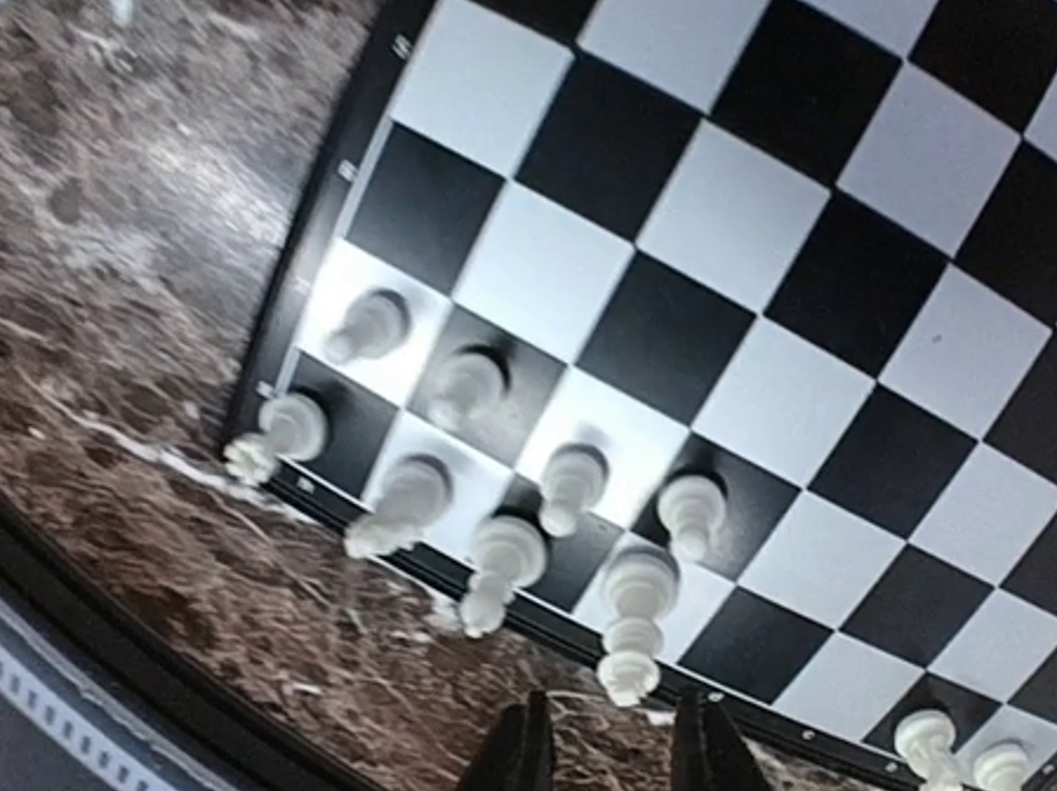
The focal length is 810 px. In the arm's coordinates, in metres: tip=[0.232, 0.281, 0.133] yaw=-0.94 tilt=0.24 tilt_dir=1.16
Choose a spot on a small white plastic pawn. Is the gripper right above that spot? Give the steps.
Small white plastic pawn: at (926, 735)
Where the gripper would land: (664, 448)
Error right in the picture ≈ 0.077 m
Error up in the picture ≈ -0.087 m
Picture right, in the arm's axes = (cos(yaw), sin(yaw)) = (cos(-0.94), sin(-0.94)) = (0.590, -0.808)
Picture up, in the arm's axes = (-sin(yaw), cos(yaw)) = (0.808, 0.590)
Move = error right × picture right + error up × picture up = 0.077 × (0.590, -0.808) + (-0.087) × (0.808, 0.590) = (-0.025, -0.114) m
Goal = tip + move = (0.232, 0.281) + (-0.025, -0.114) = (0.207, 0.167) m
Distance to move = √((-0.025)² + (-0.114)²) = 0.117 m
Lined up (within 0.02 m)? 0.117 ≥ 0.02, so no
